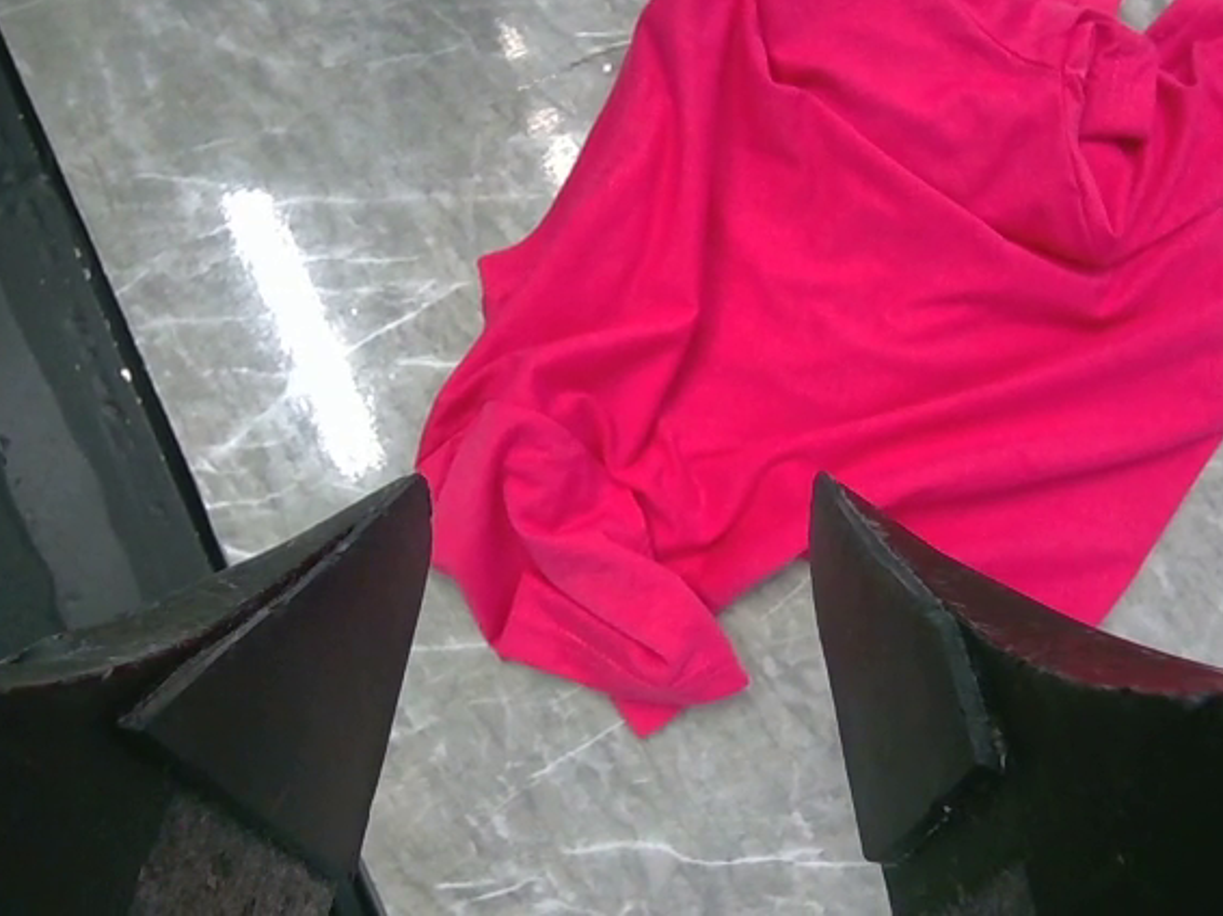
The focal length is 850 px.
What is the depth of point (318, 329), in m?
0.390
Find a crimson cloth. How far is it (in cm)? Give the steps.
Position in the image: (928, 234)
Edges: (533, 233), (1221, 437)
Size in pixels = sqrt((1221 - 533)**2 + (437 - 233)**2) = 718 px
Physical size ~ 33.1 cm
Distance from the camera = focal length * physical size / size in pixels = 850 * 33.1 / 718 = 39.2 cm
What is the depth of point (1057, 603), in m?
0.374
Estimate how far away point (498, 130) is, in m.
0.406
